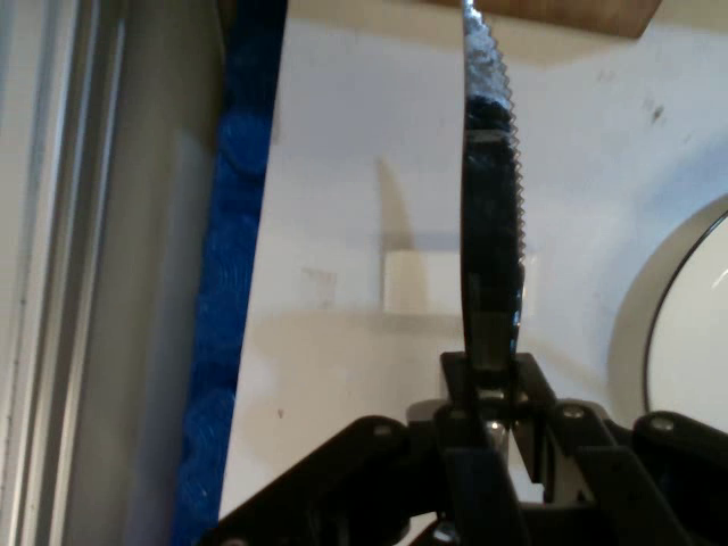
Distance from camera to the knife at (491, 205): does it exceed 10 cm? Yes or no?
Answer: yes
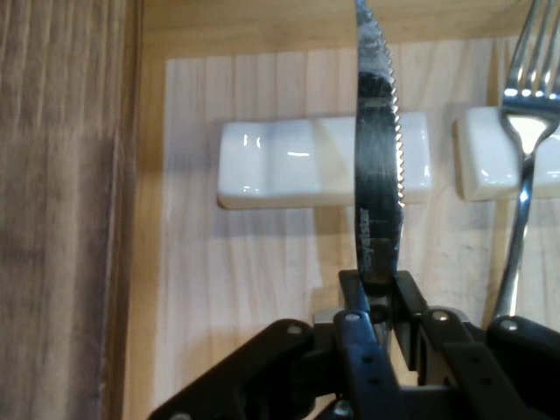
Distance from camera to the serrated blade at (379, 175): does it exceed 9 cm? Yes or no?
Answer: yes
